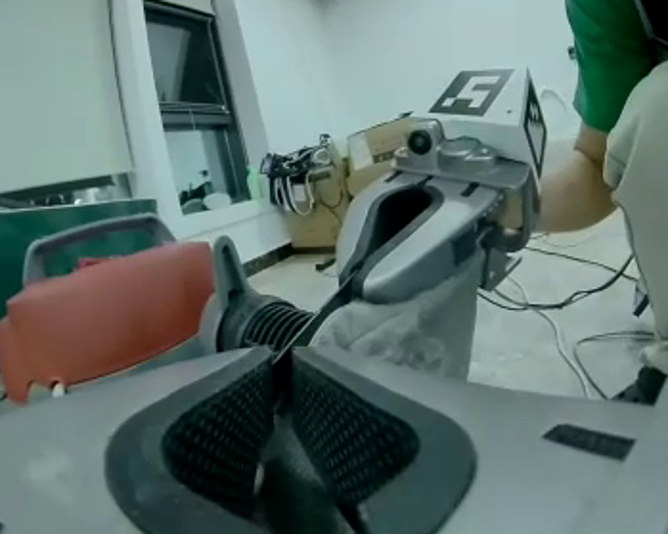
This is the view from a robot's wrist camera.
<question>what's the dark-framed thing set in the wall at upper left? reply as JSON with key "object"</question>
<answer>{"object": "window"}</answer>
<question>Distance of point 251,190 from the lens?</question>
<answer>about 6 feet</answer>
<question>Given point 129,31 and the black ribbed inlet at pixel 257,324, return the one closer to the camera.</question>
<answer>the black ribbed inlet at pixel 257,324</answer>
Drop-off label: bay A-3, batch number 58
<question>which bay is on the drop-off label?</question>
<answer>The drop-off label says bay A-3.</answer>
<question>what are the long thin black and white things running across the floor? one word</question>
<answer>Cables</answer>
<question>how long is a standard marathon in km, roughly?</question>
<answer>A standard marathon is about 42.2 km long.</answer>
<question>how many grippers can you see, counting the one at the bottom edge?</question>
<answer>Two grippers</answer>
